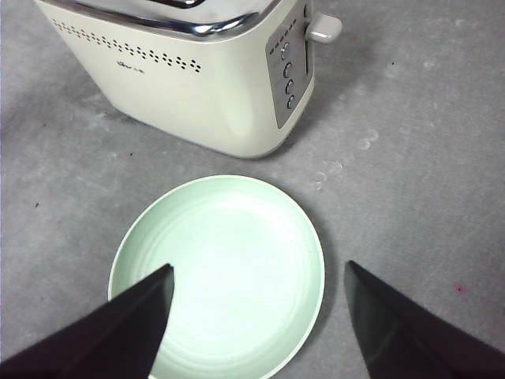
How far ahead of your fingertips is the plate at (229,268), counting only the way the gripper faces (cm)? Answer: 19.3 centimeters
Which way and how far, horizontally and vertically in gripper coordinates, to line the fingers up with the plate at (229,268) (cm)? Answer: 3.0 centimeters left / 12.7 centimeters down
